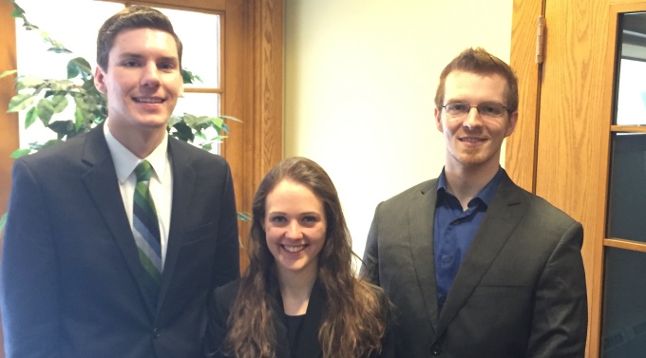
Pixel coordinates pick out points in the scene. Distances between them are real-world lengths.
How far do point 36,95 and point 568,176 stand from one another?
172 cm

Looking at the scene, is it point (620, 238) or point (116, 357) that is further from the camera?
point (620, 238)

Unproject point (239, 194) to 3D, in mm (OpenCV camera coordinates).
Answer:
(-404, 74, 2834)

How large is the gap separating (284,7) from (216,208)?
1565 mm

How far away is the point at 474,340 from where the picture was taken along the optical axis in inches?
48.8

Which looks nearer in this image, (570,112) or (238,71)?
(570,112)

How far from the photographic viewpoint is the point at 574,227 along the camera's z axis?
1224mm

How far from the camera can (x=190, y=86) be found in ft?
8.68

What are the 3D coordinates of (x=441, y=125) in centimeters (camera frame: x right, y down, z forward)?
(28, -12, 136)

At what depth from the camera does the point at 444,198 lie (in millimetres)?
1389

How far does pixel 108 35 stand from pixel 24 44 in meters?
1.15

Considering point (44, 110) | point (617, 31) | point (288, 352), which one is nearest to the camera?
point (288, 352)

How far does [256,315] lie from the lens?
130cm

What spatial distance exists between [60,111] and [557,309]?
1588 millimetres

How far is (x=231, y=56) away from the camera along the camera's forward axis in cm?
274

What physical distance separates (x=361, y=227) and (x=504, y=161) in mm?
808

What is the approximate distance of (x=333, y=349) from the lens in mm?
1281

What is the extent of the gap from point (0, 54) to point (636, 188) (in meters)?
2.18

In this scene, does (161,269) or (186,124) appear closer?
(161,269)

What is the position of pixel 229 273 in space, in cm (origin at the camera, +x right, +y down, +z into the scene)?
(-25, 25, 154)

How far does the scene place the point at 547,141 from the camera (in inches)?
66.7

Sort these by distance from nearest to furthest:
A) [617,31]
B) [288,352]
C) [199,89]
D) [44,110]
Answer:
[288,352] → [617,31] → [44,110] → [199,89]

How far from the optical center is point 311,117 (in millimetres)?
2705
